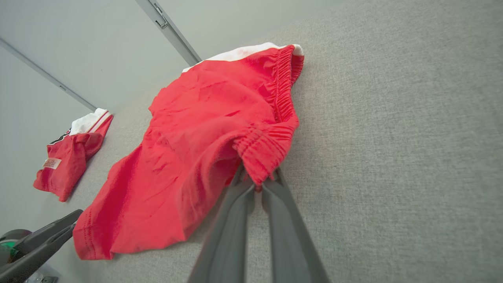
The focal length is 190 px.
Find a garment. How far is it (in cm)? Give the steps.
Position in the image: (170, 189)
Opposite edges: (77, 253), (303, 56)
Size in the image = √((303 − 77)² + (253 − 56)²) = 300 px
Actual size ≈ 32.1 cm
Distance = focal length × actual size ÷ size in the image = 190 × 32.1 ÷ 300 = 20.3 cm
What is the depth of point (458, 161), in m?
0.101
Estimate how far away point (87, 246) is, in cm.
19.5
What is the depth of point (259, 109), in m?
0.175
